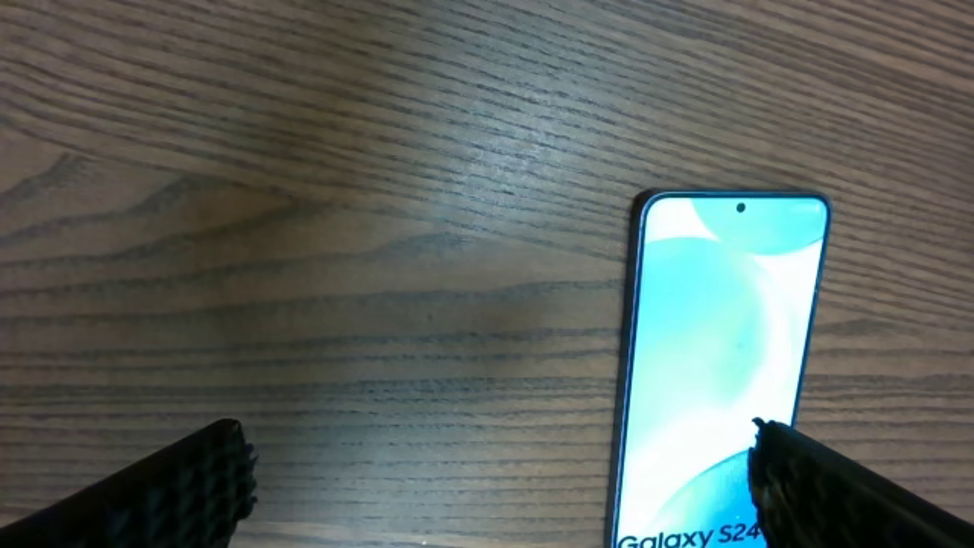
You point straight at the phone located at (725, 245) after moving 3.3 inches to the right and 0.2 inches up.
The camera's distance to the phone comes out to 6.9 inches.
